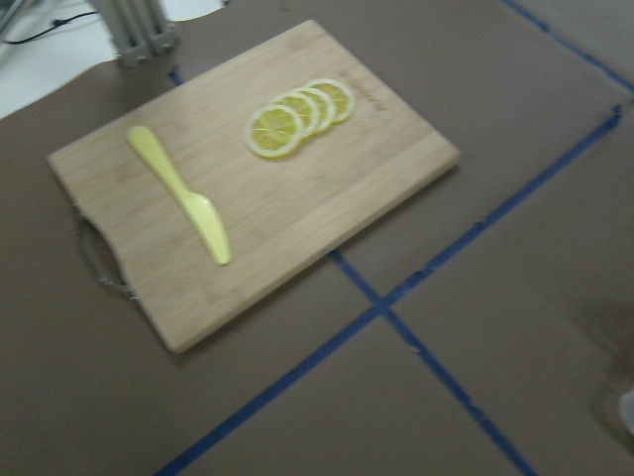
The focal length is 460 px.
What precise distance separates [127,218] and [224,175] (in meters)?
0.096

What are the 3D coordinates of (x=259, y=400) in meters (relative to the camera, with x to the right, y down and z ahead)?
(-0.046, 0.126, 0.366)

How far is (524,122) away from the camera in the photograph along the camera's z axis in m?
0.501

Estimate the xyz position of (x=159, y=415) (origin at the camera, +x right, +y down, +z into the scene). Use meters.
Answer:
(-0.122, 0.135, 0.358)

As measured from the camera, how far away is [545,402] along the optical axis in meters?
0.369

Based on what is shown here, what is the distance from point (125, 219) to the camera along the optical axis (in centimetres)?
41.5

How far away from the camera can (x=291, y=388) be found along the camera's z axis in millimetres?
370

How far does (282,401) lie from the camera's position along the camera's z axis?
0.365 meters

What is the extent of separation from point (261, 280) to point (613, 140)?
40.4 cm

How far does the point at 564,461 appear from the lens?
35.0cm

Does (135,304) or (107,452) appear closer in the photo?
(107,452)

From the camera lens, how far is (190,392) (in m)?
0.366

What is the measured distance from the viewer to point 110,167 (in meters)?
0.446

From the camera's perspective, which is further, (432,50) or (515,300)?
(432,50)

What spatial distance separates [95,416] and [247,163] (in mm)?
251

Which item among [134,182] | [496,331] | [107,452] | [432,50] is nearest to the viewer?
[107,452]

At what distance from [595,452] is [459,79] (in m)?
0.393

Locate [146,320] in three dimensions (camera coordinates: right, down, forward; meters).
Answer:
(-0.146, 0.068, 0.393)

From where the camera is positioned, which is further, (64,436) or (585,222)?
(585,222)

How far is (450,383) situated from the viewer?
1.227 feet

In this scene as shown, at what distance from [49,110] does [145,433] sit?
13.85 inches

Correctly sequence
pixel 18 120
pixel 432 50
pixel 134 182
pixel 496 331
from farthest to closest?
pixel 432 50 → pixel 18 120 → pixel 134 182 → pixel 496 331

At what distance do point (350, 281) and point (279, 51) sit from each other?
28.2 cm
